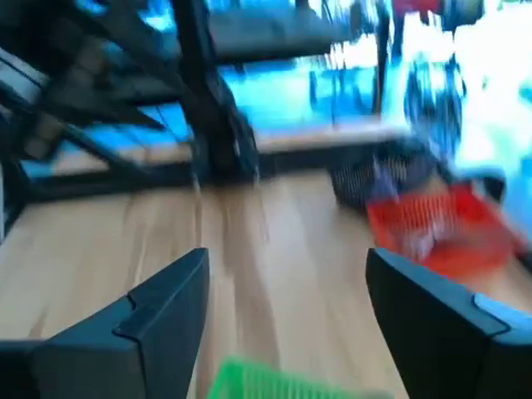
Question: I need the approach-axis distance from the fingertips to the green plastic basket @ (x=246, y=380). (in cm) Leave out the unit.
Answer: 14.7

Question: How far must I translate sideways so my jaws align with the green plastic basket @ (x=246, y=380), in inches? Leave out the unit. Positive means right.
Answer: -0.9

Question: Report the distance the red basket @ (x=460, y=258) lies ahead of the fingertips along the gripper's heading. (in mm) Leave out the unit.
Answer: 266

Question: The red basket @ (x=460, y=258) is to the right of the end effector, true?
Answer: yes

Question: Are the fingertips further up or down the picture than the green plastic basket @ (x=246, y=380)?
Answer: up

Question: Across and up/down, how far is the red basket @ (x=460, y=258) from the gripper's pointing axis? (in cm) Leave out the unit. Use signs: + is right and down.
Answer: [22.1, 15.1]

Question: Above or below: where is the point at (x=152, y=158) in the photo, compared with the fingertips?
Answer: above

